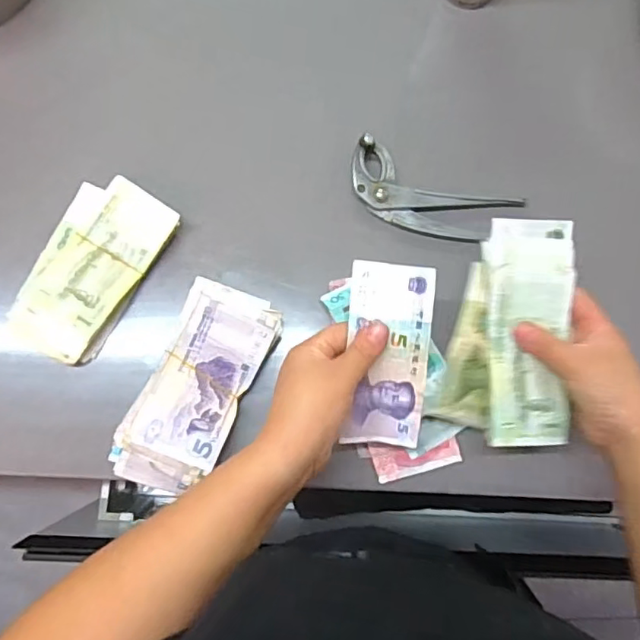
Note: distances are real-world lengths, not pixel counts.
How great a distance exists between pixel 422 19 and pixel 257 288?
0.376 metres

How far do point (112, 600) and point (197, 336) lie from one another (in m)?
0.195

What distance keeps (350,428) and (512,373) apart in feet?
0.413

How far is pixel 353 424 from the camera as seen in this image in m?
0.411

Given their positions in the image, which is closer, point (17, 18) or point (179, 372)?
point (179, 372)

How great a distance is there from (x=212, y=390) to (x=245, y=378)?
2.8 cm

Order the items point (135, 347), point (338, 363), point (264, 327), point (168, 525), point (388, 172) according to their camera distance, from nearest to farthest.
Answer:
point (168, 525), point (338, 363), point (264, 327), point (388, 172), point (135, 347)

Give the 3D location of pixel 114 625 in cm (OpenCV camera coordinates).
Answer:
(-10.5, 15.8, 30.0)

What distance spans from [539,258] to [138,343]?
42.9cm

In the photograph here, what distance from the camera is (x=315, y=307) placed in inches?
19.63

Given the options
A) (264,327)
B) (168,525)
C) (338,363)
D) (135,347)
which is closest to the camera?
(168,525)

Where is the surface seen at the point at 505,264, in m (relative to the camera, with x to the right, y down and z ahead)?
(0.137, -0.041, 0.411)

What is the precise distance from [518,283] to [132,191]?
0.310m

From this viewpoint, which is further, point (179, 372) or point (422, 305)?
point (179, 372)

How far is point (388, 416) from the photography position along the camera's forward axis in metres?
0.414

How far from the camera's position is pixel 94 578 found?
315mm

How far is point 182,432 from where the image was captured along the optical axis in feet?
1.442

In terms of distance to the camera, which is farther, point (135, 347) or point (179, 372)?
point (135, 347)

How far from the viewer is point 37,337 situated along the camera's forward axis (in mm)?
461

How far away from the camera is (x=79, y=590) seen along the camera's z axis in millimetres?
312

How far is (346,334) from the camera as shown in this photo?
402 mm

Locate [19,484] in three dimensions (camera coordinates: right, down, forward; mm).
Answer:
(-591, 327, 1170)

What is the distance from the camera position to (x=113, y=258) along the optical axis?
473 millimetres
